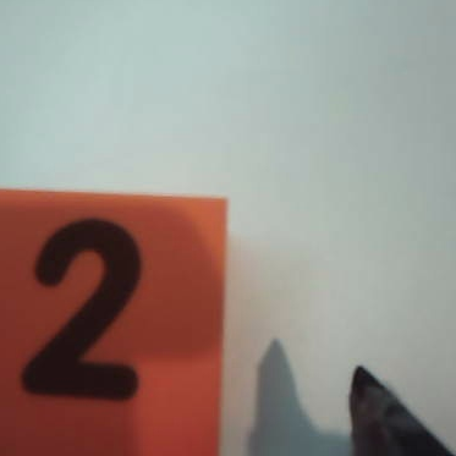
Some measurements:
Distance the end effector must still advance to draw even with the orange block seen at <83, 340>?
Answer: 0.8 centimeters
